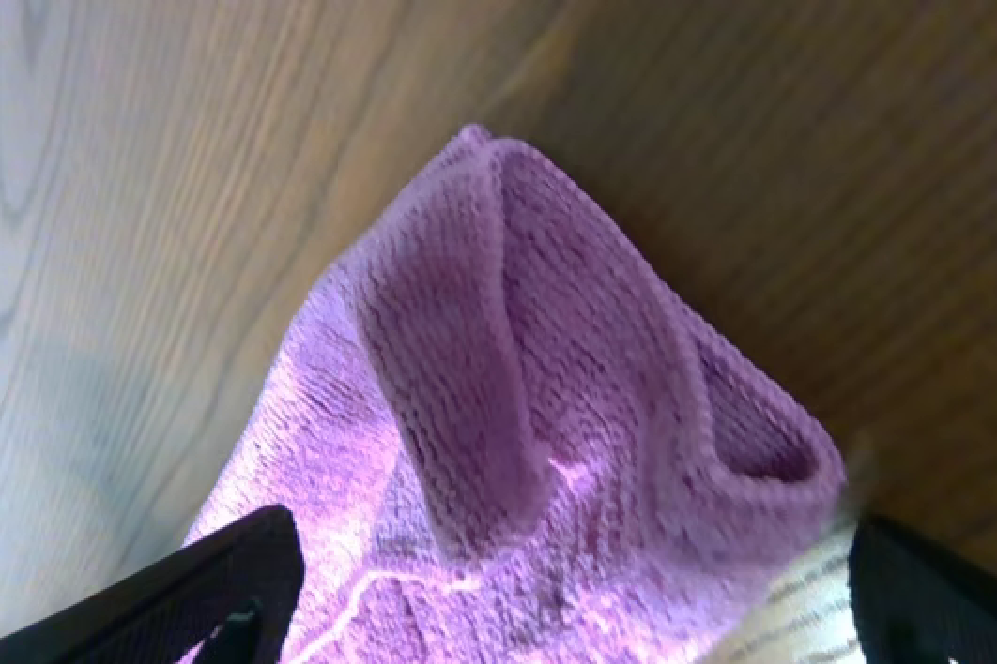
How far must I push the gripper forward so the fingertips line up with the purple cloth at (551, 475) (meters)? Estimated 0.011 m.
